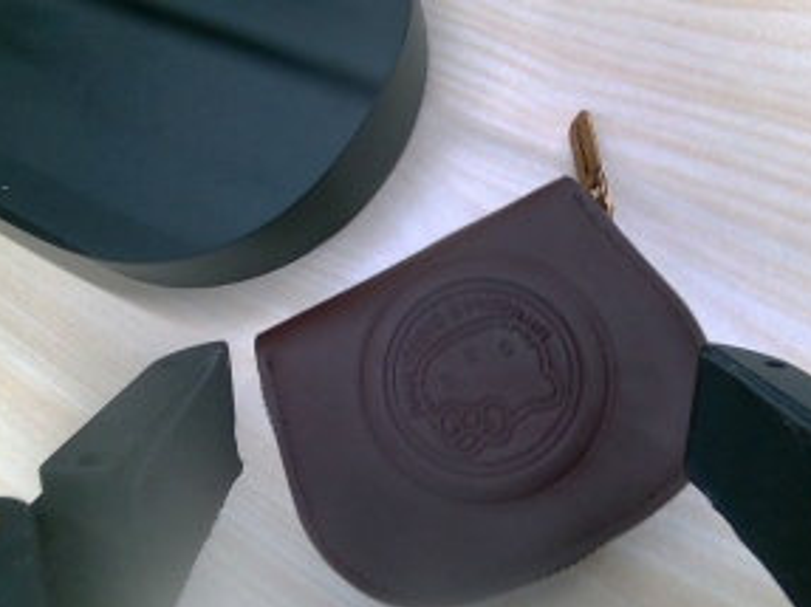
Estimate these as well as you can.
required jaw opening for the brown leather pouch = 10.5 cm
